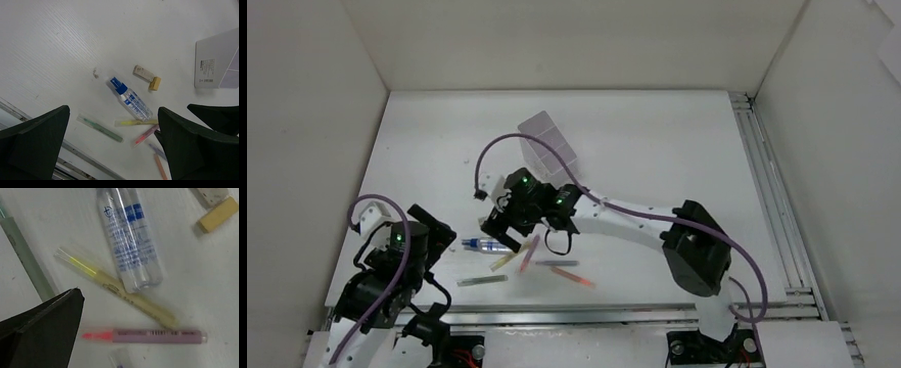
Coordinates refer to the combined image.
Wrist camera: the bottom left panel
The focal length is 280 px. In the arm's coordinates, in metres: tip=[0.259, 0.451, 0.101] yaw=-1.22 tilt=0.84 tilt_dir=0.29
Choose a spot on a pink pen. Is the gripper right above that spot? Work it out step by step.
Pink pen: pixel (145, 335)
Going straight down, the gripper lands at: (156, 280)
Error right in the image: about -0.010 m
Error up in the image: about -0.047 m
Image right, in the arm's axes = (cos(yaw), sin(yaw)) = (cos(-1.22), sin(-1.22)) = (0.344, -0.939)
Image up, in the arm's axes = (-sin(yaw), cos(yaw)) = (0.939, 0.344)
Move = error right * image right + error up * image up = -0.010 * (0.344, -0.939) + (-0.047) * (0.939, 0.344) = (-0.048, -0.007) m
Goal = tip + move = (0.259, 0.451) + (-0.048, -0.007) = (0.211, 0.444) m
Length of the move = sqrt((-0.048)^2 + (-0.007)^2) = 0.049 m
Lined up (within 0.02 m)? 0.049 >= 0.02, so no
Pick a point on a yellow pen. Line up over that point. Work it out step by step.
Yellow pen: pixel (117, 287)
Going straight down, the gripper lands at: (156, 280)
Error right in the image: about -0.033 m
Error up in the image: about -0.006 m
Image right, in the arm's axes = (cos(yaw), sin(yaw)) = (cos(-1.22), sin(-1.22)) = (0.344, -0.939)
Image up, in the arm's axes = (-sin(yaw), cos(yaw)) = (0.939, 0.344)
Move = error right * image right + error up * image up = -0.033 * (0.344, -0.939) + (-0.006) * (0.939, 0.344) = (-0.017, 0.029) m
Goal = tip + move = (0.259, 0.451) + (-0.017, 0.029) = (0.242, 0.480) m
Length of the move = sqrt((-0.017)^2 + 0.029^2) = 0.034 m
Lined up before the move (within 0.02 m)? 0.034 >= 0.02, so no
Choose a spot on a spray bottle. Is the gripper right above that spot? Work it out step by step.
Spray bottle: pixel (126, 240)
Going straight down, the gripper lands at: (156, 280)
Error right in the image: about -0.023 m
Error up in the image: about 0.033 m
Image right, in the arm's axes = (cos(yaw), sin(yaw)) = (cos(-1.22), sin(-1.22)) = (0.344, -0.939)
Image up, in the arm's axes = (-sin(yaw), cos(yaw)) = (0.939, 0.344)
Move = error right * image right + error up * image up = -0.023 * (0.344, -0.939) + 0.033 * (0.939, 0.344) = (0.023, 0.033) m
Goal = tip + move = (0.259, 0.451) + (0.023, 0.033) = (0.282, 0.484) m
Length of the move = sqrt(0.023^2 + 0.033^2) = 0.040 m
Lined up (within 0.02 m)? 0.040 >= 0.02, so no
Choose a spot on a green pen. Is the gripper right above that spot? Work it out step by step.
Green pen: pixel (15, 240)
Going straight down, the gripper lands at: (156, 280)
Error right in the image: about -0.115 m
Error up in the image: about 0.034 m
Image right, in the arm's axes = (cos(yaw), sin(yaw)) = (cos(-1.22), sin(-1.22)) = (0.344, -0.939)
Image up, in the arm's axes = (-sin(yaw), cos(yaw)) = (0.939, 0.344)
Move = error right * image right + error up * image up = -0.115 * (0.344, -0.939) + 0.034 * (0.939, 0.344) = (-0.008, 0.120) m
Goal = tip + move = (0.259, 0.451) + (-0.008, 0.120) = (0.251, 0.571) m
Length of the move = sqrt((-0.008)^2 + 0.120^2) = 0.120 m
Lined up (within 0.02 m)? 0.120 >= 0.02, so no
